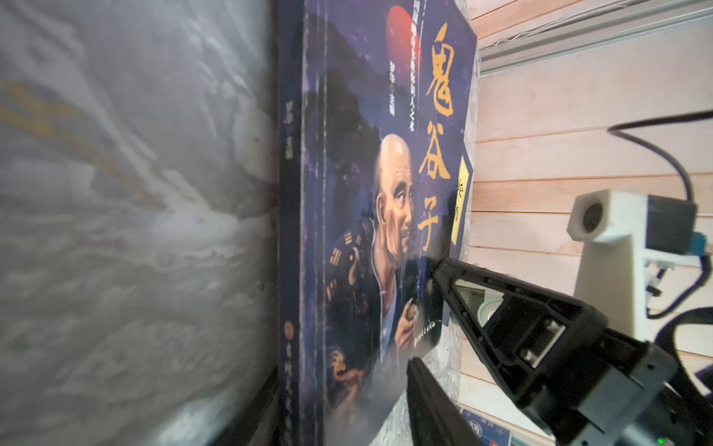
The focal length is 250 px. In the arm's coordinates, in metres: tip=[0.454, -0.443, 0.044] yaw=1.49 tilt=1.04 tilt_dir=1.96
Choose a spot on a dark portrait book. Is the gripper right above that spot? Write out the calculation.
Dark portrait book: at (374, 62)
Spot straight below the gripper: (339, 365)
Gap right in the picture ≈ 0.015 m
Gap up in the picture ≈ 0.111 m
Picture right, in the arm's axes = (cos(yaw), sin(yaw)) = (cos(1.49), sin(1.49)) = (0.081, 0.997)
Picture up, in the arm's axes = (-sin(yaw), cos(yaw)) = (-0.997, 0.081)
Move = gap right × picture right + gap up × picture up = 0.015 × (0.081, 0.997) + 0.111 × (-0.997, 0.081) = (-0.109, 0.024) m
Goal = tip + move = (0.454, -0.443) + (-0.109, 0.024) = (0.345, -0.419) m
Length of the move = √((-0.109)² + 0.024²) = 0.112 m
Lined up (within 0.02 m)? 0.112 ≥ 0.02, so no
